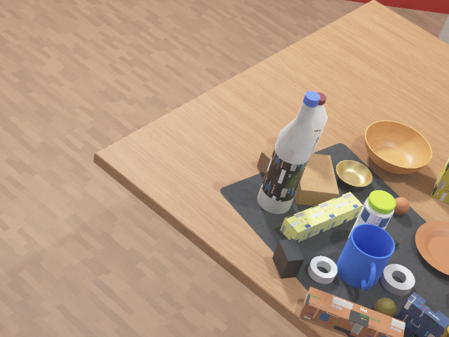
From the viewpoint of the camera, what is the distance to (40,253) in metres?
2.724

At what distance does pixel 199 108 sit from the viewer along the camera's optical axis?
197.1 cm

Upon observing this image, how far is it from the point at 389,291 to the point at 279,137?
389 millimetres

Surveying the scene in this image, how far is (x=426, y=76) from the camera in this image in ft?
7.520

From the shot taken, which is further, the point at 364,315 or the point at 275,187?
the point at 275,187

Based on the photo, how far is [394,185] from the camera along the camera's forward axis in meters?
1.919

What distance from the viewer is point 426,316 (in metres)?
1.547

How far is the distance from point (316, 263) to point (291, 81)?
0.639m

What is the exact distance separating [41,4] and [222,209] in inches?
92.81

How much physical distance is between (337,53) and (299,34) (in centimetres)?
181.5

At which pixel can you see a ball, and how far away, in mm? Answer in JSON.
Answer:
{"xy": [386, 307], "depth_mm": 1586}

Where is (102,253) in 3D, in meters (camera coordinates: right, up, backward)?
(-0.417, -0.292, -2.782)

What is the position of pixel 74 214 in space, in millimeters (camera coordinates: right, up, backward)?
(-534, -163, -2882)

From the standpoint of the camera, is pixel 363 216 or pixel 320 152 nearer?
pixel 363 216

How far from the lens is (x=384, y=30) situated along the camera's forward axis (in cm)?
242.7

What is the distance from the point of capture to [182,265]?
281.9 centimetres

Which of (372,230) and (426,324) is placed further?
(372,230)

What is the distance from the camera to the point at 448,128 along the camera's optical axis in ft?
7.004
